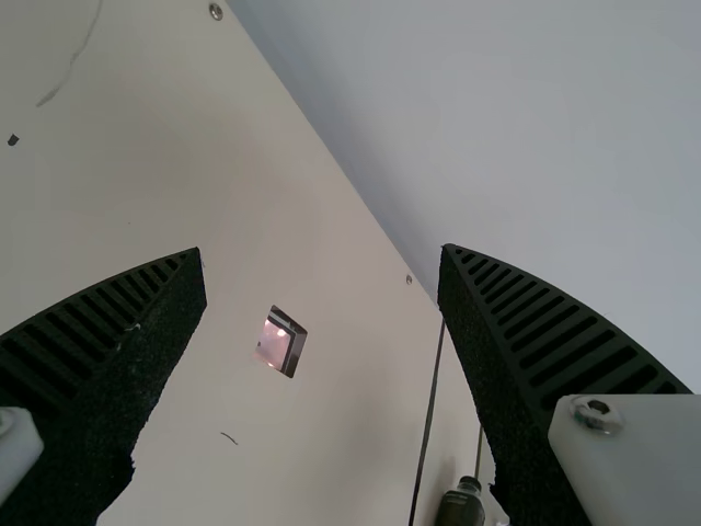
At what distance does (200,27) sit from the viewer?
0.33m

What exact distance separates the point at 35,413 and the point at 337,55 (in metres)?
0.41

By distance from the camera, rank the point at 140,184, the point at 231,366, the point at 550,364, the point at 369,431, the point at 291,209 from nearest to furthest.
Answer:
the point at 550,364 < the point at 140,184 < the point at 231,366 < the point at 291,209 < the point at 369,431

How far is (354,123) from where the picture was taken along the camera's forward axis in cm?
47.2

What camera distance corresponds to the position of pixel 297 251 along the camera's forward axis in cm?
42.3

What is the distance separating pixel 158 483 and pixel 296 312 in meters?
0.18

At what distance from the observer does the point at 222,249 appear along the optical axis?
1.143 ft

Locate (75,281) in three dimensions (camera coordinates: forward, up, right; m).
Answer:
(0.256, -0.015, -0.166)

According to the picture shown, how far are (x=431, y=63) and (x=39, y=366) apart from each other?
400 millimetres

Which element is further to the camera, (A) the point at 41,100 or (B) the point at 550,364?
(A) the point at 41,100

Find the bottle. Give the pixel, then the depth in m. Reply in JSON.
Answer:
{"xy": [461, 506], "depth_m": 0.630}

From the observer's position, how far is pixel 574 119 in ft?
1.36

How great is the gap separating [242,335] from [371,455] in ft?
0.88

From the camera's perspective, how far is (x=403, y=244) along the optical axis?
0.64 meters

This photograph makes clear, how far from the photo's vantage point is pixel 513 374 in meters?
0.08

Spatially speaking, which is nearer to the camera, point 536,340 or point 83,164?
point 536,340

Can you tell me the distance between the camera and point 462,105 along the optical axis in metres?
0.43

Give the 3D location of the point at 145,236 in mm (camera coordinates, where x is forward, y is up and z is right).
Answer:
(293, 14, -141)
